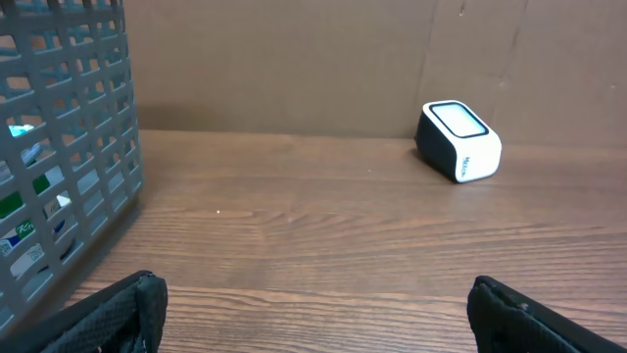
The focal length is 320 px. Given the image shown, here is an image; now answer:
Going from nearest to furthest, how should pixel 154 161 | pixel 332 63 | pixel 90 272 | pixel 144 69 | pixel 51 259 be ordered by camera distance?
pixel 51 259, pixel 90 272, pixel 154 161, pixel 332 63, pixel 144 69

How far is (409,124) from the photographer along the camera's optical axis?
2.022ft

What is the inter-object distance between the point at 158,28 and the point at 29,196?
46.1 centimetres

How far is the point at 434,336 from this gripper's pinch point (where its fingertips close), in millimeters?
221

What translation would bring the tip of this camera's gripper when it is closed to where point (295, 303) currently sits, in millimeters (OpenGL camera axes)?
(-17, -81, -194)

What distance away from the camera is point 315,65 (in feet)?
1.890

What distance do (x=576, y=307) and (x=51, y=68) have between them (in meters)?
0.494

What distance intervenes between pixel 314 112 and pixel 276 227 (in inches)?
12.09

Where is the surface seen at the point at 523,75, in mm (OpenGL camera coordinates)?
(369, 181, -556)

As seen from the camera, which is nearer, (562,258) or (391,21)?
(562,258)

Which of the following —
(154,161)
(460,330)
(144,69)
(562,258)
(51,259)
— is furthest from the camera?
(144,69)

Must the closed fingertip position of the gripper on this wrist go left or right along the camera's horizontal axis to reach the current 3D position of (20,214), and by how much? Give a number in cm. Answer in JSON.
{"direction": "left", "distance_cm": 19.5}

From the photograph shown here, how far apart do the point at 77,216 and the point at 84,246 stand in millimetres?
30

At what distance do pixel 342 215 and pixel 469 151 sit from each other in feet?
0.702

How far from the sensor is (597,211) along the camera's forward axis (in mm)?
423

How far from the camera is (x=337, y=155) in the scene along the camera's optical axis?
0.554 m

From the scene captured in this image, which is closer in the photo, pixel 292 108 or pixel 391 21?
pixel 391 21

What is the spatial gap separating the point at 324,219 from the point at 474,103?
38.9 cm

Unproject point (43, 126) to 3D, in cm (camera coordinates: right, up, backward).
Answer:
(-19.2, 3.6, -22.3)

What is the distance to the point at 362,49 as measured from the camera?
0.555m

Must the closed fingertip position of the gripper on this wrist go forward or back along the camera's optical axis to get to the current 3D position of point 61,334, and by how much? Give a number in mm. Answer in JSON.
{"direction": "back", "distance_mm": 35}

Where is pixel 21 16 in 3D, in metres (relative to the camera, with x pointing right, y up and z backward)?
(-0.183, 0.100, -0.197)

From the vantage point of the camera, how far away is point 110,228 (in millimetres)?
348

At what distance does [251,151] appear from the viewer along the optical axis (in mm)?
558

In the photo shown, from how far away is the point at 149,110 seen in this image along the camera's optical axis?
0.652 metres

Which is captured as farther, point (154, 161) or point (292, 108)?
point (292, 108)

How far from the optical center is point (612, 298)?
30.2 cm
